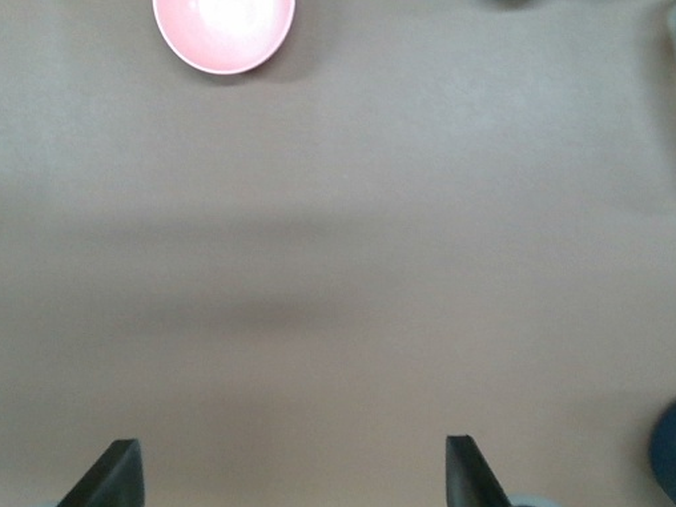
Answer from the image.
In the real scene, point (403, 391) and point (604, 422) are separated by 22.6cm, point to point.
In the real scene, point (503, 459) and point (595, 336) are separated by 17.7cm, point to point.
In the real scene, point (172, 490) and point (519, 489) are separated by 42.5cm, point to point.
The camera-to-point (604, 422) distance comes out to 57.5cm.
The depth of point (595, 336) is 55.6cm.
